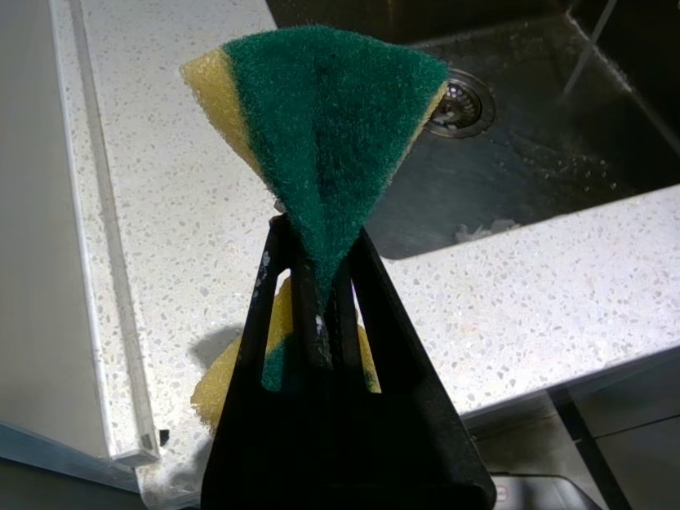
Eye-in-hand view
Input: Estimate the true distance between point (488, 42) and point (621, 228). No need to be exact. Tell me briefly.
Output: Looks like 20 in.
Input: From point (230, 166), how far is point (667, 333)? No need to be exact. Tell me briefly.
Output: My estimate is 11 in.
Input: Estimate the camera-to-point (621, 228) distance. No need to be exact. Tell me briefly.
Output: Approximately 15 in.
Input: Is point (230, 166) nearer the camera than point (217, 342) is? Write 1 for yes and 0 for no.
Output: 0
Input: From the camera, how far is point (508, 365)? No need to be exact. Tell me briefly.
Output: Roughly 13 in.
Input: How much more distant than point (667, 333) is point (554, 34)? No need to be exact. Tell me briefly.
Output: by 18 in
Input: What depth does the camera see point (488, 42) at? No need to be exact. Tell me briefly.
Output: It's about 31 in away.
